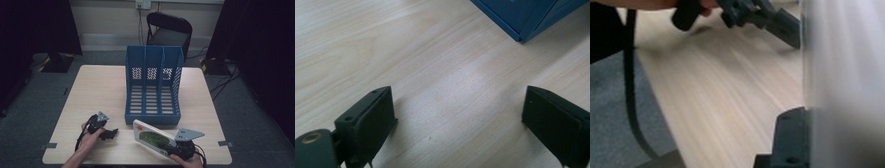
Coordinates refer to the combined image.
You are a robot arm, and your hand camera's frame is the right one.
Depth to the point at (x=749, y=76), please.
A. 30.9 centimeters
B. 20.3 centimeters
A

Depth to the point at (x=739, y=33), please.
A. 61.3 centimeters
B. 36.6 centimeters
B

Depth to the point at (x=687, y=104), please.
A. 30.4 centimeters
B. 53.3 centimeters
A

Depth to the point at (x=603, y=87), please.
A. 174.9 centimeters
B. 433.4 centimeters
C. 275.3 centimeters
A

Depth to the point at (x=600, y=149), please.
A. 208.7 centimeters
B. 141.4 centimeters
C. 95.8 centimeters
B

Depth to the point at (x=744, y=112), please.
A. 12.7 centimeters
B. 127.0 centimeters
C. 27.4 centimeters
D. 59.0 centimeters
C

